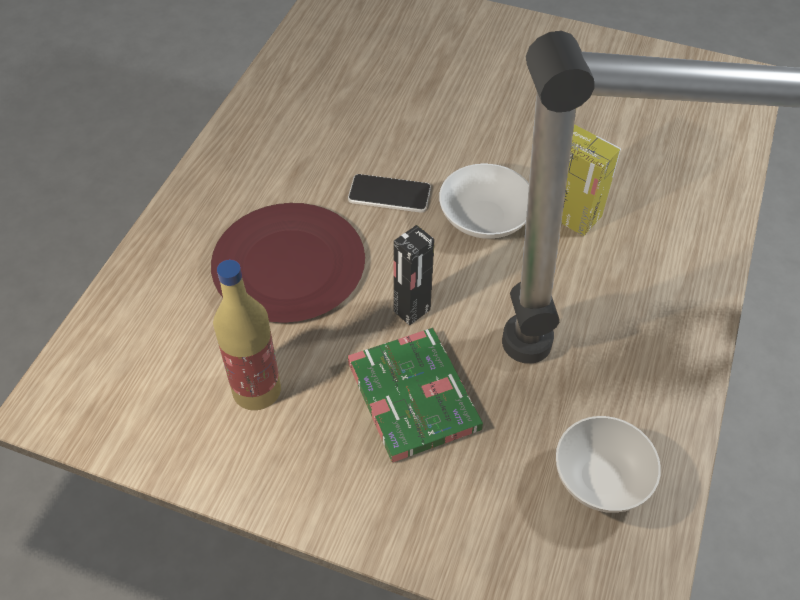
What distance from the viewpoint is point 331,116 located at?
70.10 inches

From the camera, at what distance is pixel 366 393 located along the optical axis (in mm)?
1379

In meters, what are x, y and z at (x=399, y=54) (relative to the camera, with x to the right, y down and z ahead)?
(-0.001, -0.515, 1.895)

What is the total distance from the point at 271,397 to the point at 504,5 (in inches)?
43.28

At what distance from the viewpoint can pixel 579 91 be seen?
1.00m

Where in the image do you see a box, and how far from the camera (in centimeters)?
(588, 180), 150.1 centimeters

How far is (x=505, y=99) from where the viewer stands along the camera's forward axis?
1814 millimetres

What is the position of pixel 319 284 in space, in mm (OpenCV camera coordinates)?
(-136, -26, 1527)

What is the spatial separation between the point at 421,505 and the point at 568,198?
0.60m

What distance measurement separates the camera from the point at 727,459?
6.882 feet

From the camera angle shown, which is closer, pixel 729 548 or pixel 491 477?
pixel 491 477

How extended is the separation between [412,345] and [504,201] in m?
0.37

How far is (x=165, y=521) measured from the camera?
1997 mm

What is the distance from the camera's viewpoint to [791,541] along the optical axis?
1981 millimetres

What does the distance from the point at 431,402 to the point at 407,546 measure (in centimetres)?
22.2

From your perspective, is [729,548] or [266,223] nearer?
[266,223]

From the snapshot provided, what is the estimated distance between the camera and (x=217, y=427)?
1368 millimetres

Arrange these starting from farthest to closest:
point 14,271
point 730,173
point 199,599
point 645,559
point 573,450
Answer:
1. point 14,271
2. point 199,599
3. point 730,173
4. point 573,450
5. point 645,559
